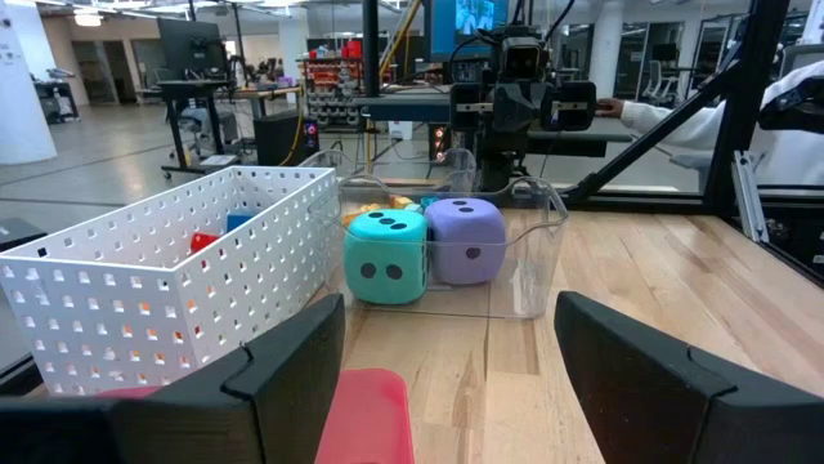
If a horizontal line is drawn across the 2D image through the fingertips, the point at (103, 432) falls below it.
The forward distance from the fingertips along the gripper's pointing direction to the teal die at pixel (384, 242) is 28.8 cm.
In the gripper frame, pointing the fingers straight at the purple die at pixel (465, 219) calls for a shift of 4.3 cm to the right and 8.2 cm down.
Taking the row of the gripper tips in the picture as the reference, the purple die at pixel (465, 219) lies above it.
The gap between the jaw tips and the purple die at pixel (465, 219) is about 34.8 cm.
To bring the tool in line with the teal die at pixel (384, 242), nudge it left.
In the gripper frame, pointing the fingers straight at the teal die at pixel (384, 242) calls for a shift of 4.2 cm to the left and 9.1 cm down.
